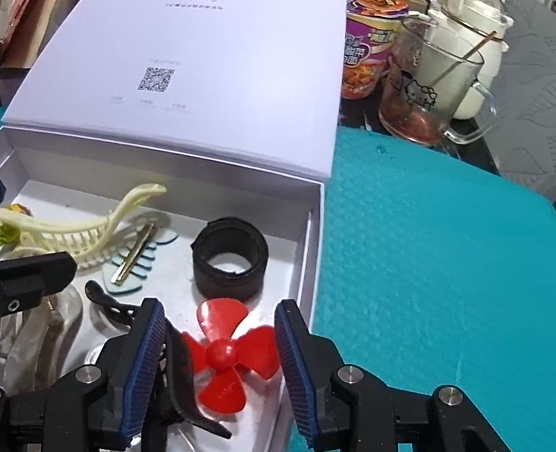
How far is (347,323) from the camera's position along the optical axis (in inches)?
7.55

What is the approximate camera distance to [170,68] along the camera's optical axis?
189 millimetres

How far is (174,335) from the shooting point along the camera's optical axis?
0.137m

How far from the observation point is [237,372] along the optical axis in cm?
14.2

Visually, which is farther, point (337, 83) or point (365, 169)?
point (365, 169)

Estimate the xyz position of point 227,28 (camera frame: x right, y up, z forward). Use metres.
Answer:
(-0.029, 0.132, 0.203)

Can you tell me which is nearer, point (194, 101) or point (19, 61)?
point (194, 101)

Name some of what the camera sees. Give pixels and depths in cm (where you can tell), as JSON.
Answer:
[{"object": "red propeller", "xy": [227, 360], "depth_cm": 14.0}, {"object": "noodle cup", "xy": [373, 41], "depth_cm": 29.1}, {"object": "white kettle", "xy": [472, 3], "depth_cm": 26.3}, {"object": "teal mat", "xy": [451, 254], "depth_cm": 22.7}, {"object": "glass mug", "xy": [434, 98]}, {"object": "black hair clip", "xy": [170, 395], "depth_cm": 11.6}]

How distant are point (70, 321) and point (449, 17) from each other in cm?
43.1

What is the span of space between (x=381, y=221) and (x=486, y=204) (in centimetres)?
11.1

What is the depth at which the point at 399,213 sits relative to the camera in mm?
241

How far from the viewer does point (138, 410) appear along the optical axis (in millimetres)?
72

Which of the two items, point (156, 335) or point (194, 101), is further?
point (194, 101)

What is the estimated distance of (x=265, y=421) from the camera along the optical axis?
0.486ft

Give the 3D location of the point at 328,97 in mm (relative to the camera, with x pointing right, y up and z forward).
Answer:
(31, 74, 191)

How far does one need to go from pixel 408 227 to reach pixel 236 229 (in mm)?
126

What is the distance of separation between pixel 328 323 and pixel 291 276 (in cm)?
3.6

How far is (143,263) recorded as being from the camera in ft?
0.626
